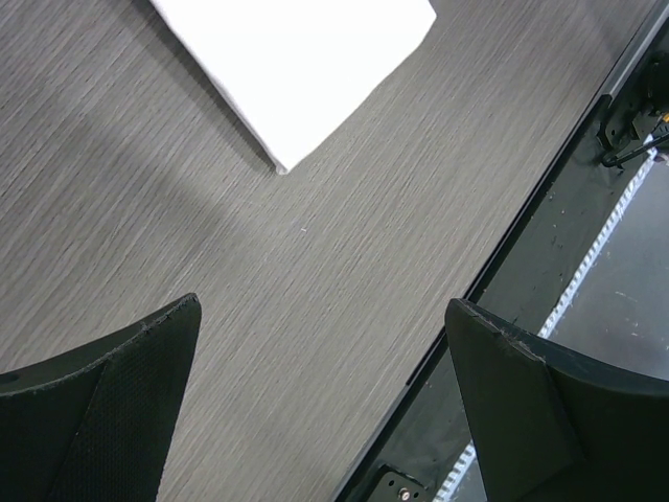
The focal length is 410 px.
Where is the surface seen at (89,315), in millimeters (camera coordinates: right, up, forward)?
(-149, -37, 247)

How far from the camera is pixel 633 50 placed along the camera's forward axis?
17.40 inches

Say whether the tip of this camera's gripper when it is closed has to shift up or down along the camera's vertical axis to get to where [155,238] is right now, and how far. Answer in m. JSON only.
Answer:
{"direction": "up", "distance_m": 0.027}

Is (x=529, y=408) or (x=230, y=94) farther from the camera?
(x=230, y=94)

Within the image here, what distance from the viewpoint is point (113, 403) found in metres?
0.09

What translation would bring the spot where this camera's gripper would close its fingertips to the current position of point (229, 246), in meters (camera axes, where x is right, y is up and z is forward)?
(-0.069, 0.023, 0.130)

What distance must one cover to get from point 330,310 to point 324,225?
68 mm

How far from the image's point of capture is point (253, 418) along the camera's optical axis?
1.026 ft

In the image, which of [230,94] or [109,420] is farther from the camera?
[230,94]

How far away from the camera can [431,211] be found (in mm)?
356

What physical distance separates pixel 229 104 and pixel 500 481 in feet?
0.80

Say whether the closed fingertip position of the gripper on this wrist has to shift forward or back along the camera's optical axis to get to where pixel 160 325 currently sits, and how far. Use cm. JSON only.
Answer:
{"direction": "back", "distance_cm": 3.5}

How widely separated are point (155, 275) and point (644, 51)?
545 millimetres

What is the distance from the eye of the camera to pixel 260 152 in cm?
27.7

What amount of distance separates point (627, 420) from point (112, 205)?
0.26m

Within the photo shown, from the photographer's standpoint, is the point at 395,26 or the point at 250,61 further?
the point at 395,26

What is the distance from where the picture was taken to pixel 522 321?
43.7 cm

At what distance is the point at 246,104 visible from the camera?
0.824 ft

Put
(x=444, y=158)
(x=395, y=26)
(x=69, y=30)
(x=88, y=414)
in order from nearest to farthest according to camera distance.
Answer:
(x=88, y=414) < (x=69, y=30) < (x=395, y=26) < (x=444, y=158)

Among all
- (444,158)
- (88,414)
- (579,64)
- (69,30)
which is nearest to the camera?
(88,414)

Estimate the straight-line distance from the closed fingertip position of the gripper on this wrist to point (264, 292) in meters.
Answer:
0.16

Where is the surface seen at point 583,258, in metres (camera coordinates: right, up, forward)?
(0.286, -0.006, 0.469)

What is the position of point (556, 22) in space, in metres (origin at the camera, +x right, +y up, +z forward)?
(0.210, 0.219, 0.385)

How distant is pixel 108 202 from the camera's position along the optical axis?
0.24 metres

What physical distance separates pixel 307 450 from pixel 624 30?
1.741ft

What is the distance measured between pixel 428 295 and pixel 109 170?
10.58 inches

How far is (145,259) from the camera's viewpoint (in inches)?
10.08
